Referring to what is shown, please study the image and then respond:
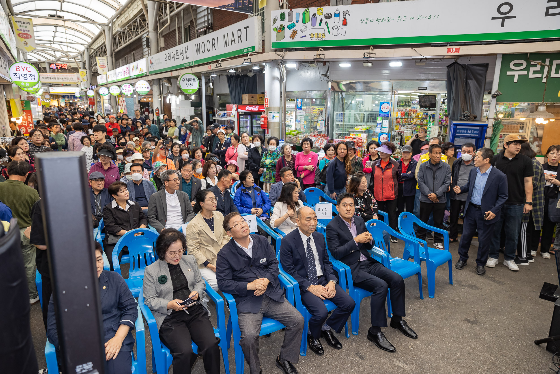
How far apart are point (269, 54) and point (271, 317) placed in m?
7.63

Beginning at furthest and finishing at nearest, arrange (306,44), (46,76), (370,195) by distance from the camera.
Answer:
(46,76)
(306,44)
(370,195)

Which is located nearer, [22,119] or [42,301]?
[42,301]

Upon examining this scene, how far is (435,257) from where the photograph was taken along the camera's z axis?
4.47m

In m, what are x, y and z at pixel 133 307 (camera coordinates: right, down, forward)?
(-1.22, 1.00, 2.73)

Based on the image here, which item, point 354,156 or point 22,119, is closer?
point 354,156

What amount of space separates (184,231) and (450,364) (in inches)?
134

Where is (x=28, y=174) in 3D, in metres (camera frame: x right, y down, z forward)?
(-3.38, -0.17, 4.42)

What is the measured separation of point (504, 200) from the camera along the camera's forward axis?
474 centimetres

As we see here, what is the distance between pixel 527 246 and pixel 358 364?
421 centimetres

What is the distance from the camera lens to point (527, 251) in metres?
5.52

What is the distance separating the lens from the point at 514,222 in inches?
201

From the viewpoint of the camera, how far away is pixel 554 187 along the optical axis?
5266 millimetres

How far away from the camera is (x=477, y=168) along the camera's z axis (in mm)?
5031

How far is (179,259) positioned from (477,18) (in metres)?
7.65

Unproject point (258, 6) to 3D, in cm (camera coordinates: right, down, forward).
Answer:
(-65, -543, 992)

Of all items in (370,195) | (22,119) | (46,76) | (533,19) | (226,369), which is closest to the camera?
(226,369)

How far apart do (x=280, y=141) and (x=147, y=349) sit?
7.07 meters

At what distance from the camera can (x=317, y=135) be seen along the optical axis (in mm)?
10445

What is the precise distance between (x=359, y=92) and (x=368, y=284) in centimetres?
744

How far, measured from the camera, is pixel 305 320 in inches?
132

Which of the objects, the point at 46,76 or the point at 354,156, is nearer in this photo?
the point at 354,156

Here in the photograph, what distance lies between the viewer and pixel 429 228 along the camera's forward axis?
4.93m
